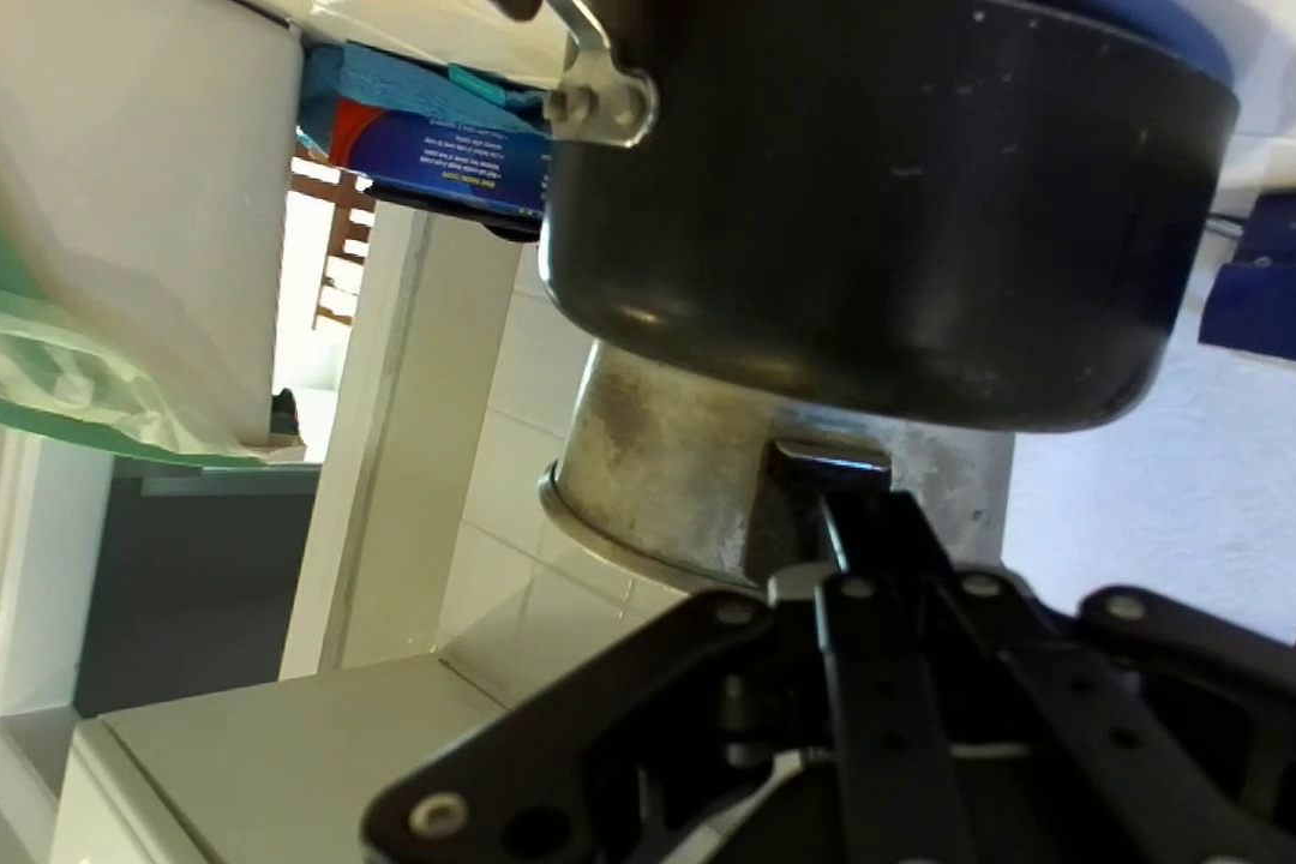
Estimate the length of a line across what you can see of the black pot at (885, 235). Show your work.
True size ~ 14.1 cm
Opposite edges: (615, 147), (1194, 251)
Size in the image = sqrt((1194 - 615)**2 + (251 - 147)**2) = 588 px
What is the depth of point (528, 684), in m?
0.810
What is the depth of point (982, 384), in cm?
19.2
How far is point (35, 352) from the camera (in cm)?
39.0
